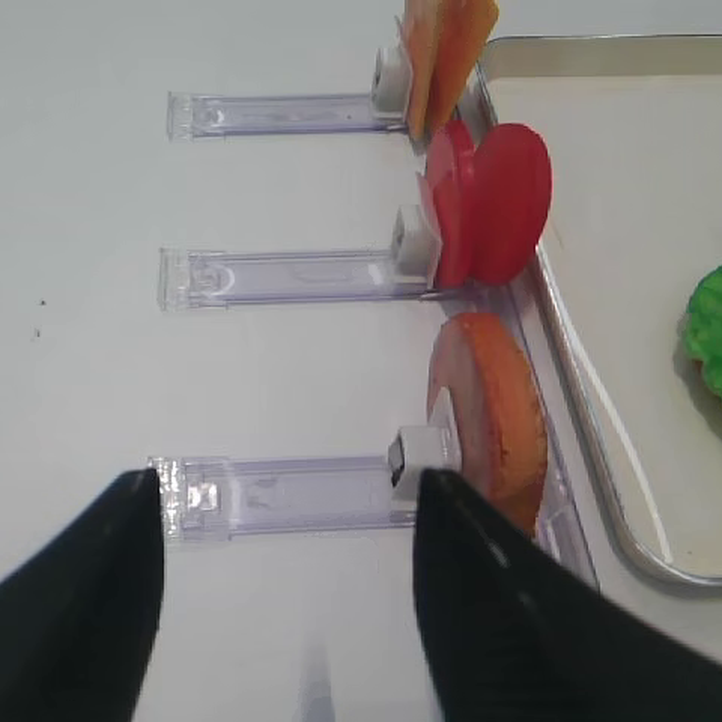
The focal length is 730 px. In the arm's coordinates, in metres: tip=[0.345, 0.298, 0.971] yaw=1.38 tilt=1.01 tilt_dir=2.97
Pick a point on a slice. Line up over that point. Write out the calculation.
Slice: pixel (479, 360)
Where the gripper would land: (300, 712)
Gap right in the image ≈ 0.065 m
Gap up in the image ≈ 0.094 m
Image right, in the arm's axes = (cos(yaw), sin(yaw)) = (cos(1.38), sin(1.38)) = (0.190, 0.982)
Image up, in the arm's axes = (-sin(yaw), cos(yaw)) = (-0.982, 0.190)
Move = gap right × image right + gap up × image up = 0.065 × (0.190, 0.982) + 0.094 × (-0.982, 0.190) = (-0.080, 0.082) m
Target = tip + move = (0.345, 0.298) + (-0.080, 0.082) = (0.265, 0.380) m
Length of the move = √((-0.080)² + 0.082²) = 0.115 m
Already lined up (within 0.02 m)? 0.115 ≥ 0.02, so no
